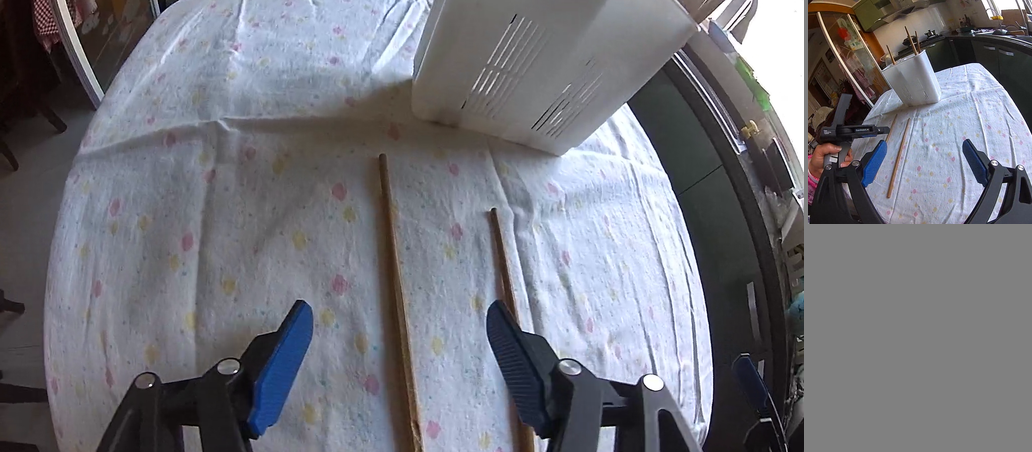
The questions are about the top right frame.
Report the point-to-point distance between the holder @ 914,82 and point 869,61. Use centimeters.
164.2
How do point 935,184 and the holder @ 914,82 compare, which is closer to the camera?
point 935,184
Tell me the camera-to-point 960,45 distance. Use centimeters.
107.7
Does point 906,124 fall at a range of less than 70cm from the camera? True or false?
true
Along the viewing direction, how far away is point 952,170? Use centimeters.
16.4
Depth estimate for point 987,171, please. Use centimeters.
5.8
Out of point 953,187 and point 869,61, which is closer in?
point 953,187
